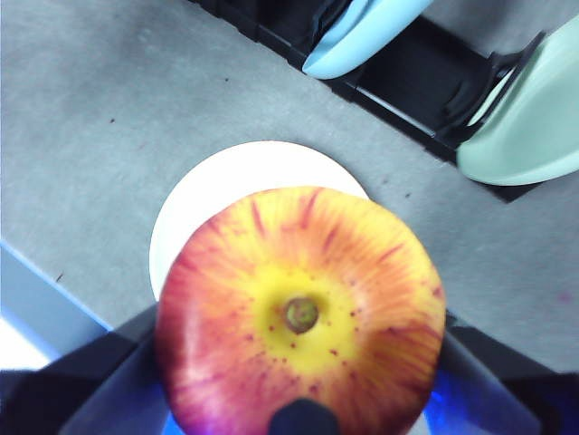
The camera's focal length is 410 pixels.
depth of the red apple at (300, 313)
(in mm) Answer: 87 mm.
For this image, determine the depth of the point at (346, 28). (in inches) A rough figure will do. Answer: 12 in.
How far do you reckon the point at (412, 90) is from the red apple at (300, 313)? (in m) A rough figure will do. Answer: 0.37 m.
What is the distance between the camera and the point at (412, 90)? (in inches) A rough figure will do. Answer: 16 in.
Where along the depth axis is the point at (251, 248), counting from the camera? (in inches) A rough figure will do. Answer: 4 in.
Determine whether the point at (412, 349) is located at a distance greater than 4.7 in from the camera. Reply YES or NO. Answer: NO.
